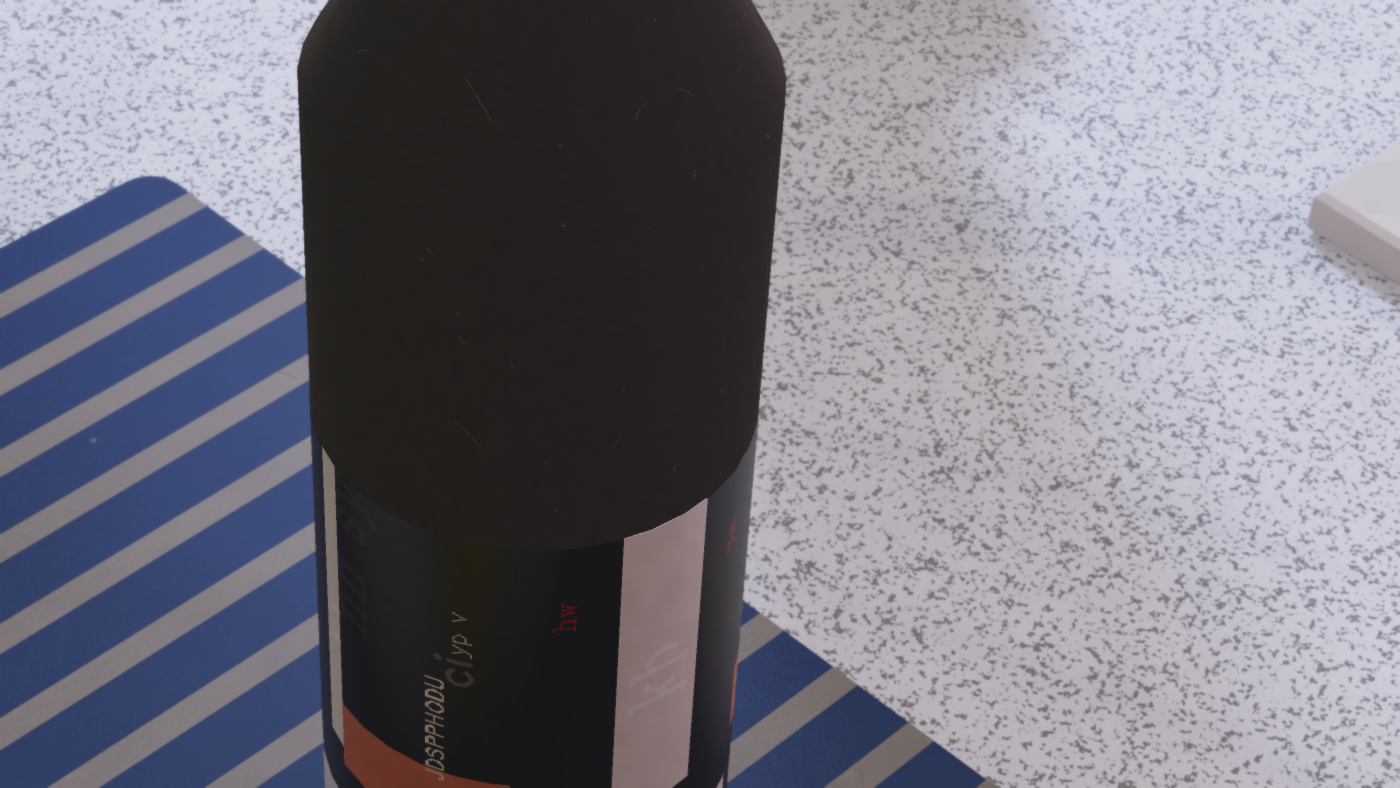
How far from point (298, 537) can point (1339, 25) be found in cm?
38.4

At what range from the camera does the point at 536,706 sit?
2.093 feet

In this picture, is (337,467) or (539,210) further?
(337,467)

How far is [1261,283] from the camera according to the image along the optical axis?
919 mm

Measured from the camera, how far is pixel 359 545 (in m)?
0.628

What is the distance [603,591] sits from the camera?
0.620 m

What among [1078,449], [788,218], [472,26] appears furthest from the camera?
[788,218]

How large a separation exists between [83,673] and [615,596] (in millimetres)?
214

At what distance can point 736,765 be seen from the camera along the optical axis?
77.7cm

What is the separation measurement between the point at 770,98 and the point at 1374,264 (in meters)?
0.386

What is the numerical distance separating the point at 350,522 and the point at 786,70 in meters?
0.386

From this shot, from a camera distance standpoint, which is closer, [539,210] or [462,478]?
[539,210]

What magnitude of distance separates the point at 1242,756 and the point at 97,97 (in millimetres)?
390

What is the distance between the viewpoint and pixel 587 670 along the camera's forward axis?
2.079 ft

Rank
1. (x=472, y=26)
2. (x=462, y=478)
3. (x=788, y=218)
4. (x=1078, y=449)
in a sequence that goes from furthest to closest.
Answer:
(x=788, y=218)
(x=1078, y=449)
(x=462, y=478)
(x=472, y=26)

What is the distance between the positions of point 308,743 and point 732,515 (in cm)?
18.1

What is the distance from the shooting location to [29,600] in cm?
80.5

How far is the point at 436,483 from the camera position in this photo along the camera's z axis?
1.975 ft

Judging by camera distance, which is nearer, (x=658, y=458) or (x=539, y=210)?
(x=539, y=210)

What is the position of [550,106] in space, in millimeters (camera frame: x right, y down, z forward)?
(-25, -48, 551)

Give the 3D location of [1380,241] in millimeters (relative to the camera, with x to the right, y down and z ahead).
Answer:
(191, -43, 917)

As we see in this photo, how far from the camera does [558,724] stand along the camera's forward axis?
64.2 cm

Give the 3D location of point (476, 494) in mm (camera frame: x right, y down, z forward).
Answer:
(-41, 18, 601)
